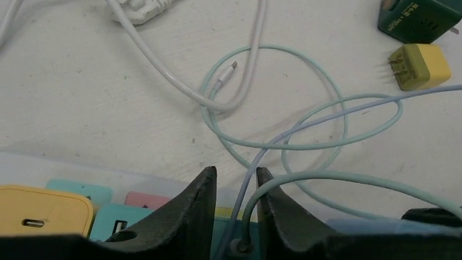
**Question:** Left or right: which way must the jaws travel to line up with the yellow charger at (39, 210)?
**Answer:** left

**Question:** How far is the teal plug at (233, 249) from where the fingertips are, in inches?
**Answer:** about 1.4 inches

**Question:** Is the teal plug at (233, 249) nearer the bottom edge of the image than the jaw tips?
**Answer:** yes

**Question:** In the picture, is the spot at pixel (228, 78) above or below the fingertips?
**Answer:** above

